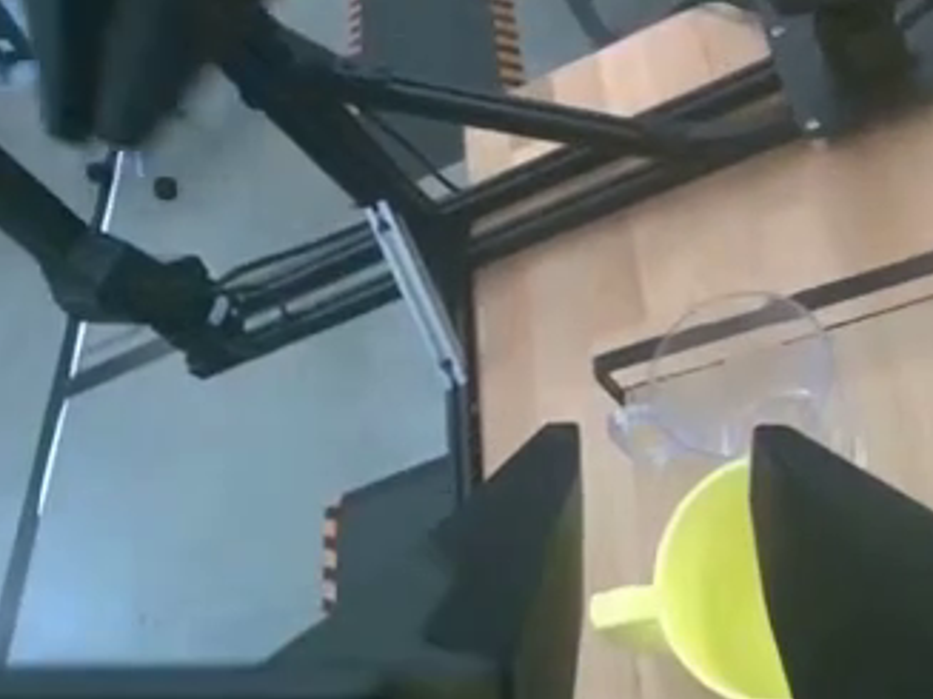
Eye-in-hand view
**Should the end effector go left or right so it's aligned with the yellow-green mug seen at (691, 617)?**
Right, as far as I can tell.

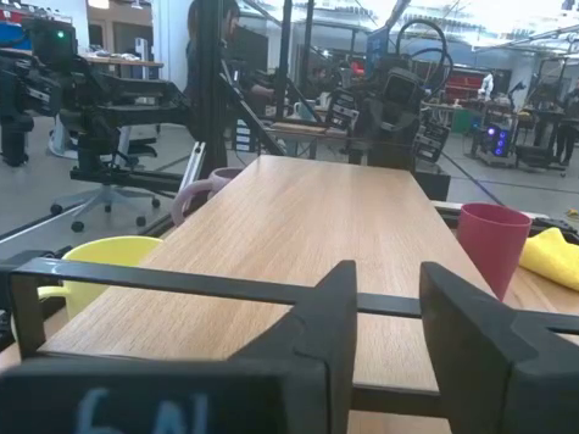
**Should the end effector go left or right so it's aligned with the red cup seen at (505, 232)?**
Right, as far as I can tell.

